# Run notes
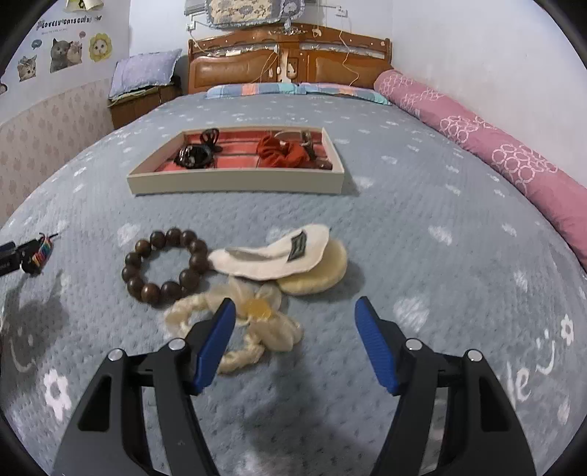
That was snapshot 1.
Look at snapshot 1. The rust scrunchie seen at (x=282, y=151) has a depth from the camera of 0.337 m.
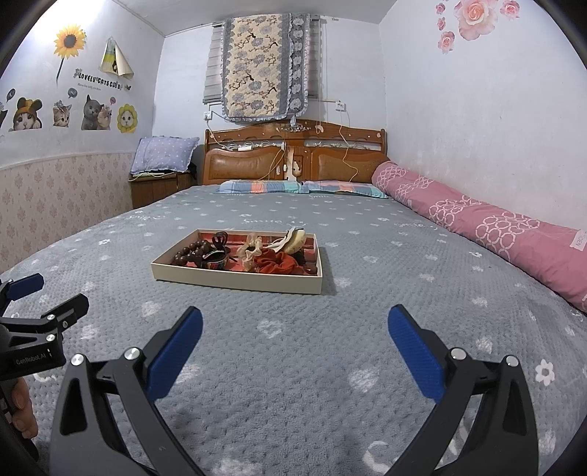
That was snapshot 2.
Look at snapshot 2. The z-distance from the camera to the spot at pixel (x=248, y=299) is 0.357 m.
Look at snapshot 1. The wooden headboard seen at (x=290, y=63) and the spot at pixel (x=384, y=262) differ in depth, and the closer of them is the spot at pixel (x=384, y=262).
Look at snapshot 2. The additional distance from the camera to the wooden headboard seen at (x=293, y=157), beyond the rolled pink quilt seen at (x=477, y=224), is 1.321 m.
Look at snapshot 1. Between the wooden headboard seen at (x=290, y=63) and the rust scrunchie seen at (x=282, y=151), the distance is 1.697 m.
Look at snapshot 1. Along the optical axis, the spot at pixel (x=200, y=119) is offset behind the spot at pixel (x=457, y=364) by 0.641 m.
